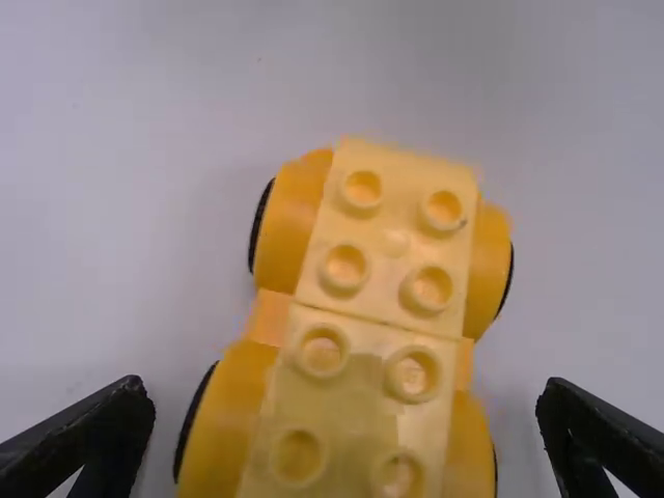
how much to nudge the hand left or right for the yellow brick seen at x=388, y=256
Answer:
0.8 centimeters to the right
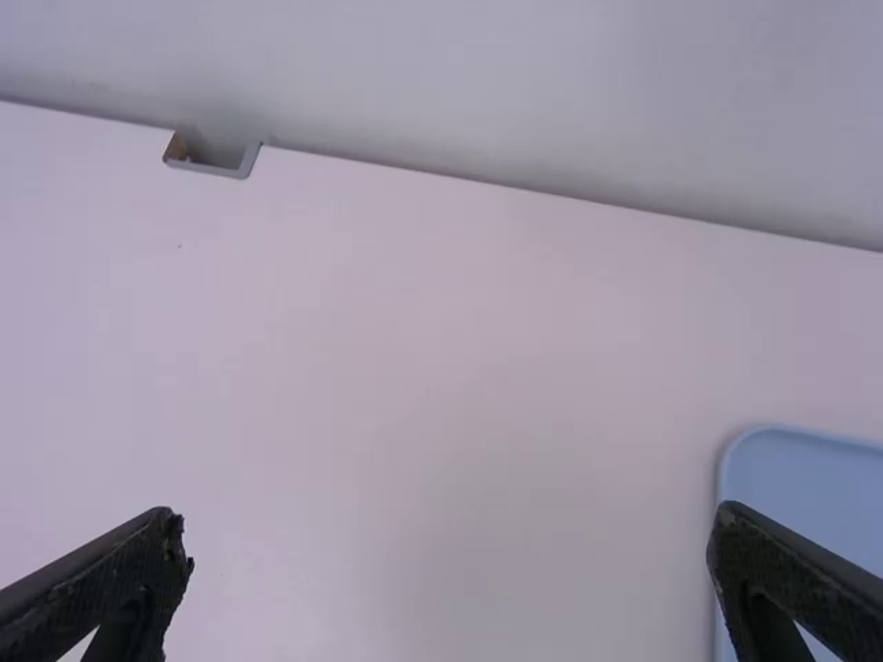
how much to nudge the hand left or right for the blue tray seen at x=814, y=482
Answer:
20.8 centimeters to the right
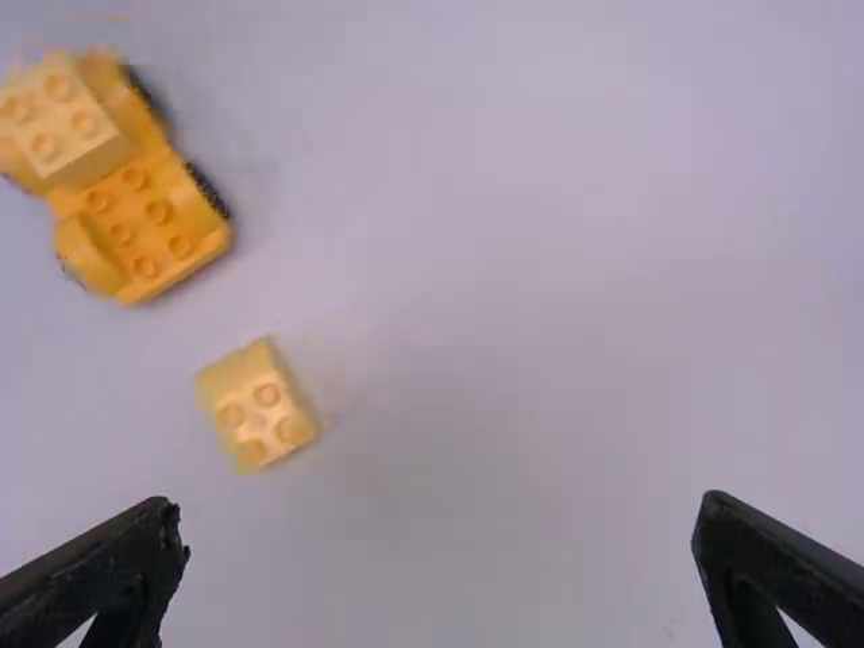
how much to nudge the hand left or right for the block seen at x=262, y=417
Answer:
6.7 centimeters to the left
